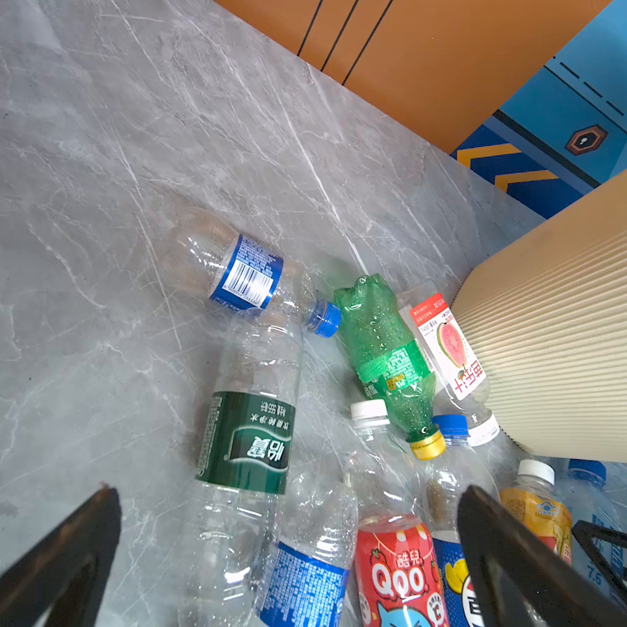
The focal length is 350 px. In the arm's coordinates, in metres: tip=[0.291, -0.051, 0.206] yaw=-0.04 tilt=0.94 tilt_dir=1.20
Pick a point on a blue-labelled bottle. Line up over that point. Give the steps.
Blue-labelled bottle: at (243, 272)
Where the gripper would land: (178, 484)
Error right in the picture ≈ 0.023 m
Error up in the picture ≈ 0.140 m
Picture right, in the arm's axes = (cos(yaw), sin(yaw)) = (cos(-0.04), sin(-0.04)) = (0.999, -0.040)
Picture up, in the arm's axes = (-sin(yaw), cos(yaw)) = (0.040, 0.999)
Move = error right × picture right + error up × picture up = 0.023 × (0.999, -0.040) + 0.140 × (0.040, 0.999) = (0.029, 0.139) m
Target = tip + move = (0.291, -0.051) + (0.029, 0.139) = (0.320, 0.088) m
Length of the move = √(0.029² + 0.139²) = 0.142 m
Lined up already (within 0.02 m)? 0.142 ≥ 0.02, so no
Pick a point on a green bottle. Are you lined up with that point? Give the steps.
Green bottle: at (388, 353)
Where the gripper would land: (178, 484)
Error right in the picture ≈ 0.156 m
Error up in the picture ≈ 0.094 m
Picture right, in the arm's axes = (cos(yaw), sin(yaw)) = (cos(-0.04), sin(-0.04)) = (0.999, -0.040)
Picture up, in the arm's axes = (-sin(yaw), cos(yaw)) = (0.040, 0.999)
Move = error right × picture right + error up × picture up = 0.156 × (0.999, -0.040) + 0.094 × (0.040, 0.999) = (0.160, 0.088) m
Target = tip + move = (0.291, -0.051) + (0.160, 0.088) = (0.451, 0.037) m
Length of the move = √(0.160² + 0.088²) = 0.183 m
Lined up (within 0.02 m)? 0.183 ≥ 0.02, so no
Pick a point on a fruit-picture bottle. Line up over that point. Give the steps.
Fruit-picture bottle: at (450, 348)
Where the gripper would land: (178, 484)
Error right in the picture ≈ 0.239 m
Error up in the picture ≈ 0.111 m
Picture right, in the arm's axes = (cos(yaw), sin(yaw)) = (cos(-0.04), sin(-0.04)) = (0.999, -0.040)
Picture up, in the arm's axes = (-sin(yaw), cos(yaw)) = (0.040, 0.999)
Move = error right × picture right + error up × picture up = 0.239 × (0.999, -0.040) + 0.111 × (0.040, 0.999) = (0.243, 0.101) m
Target = tip + move = (0.291, -0.051) + (0.243, 0.101) = (0.534, 0.050) m
Length of the move = √(0.243² + 0.101²) = 0.263 m
Lined up already (within 0.02 m)? 0.263 ≥ 0.02, so no
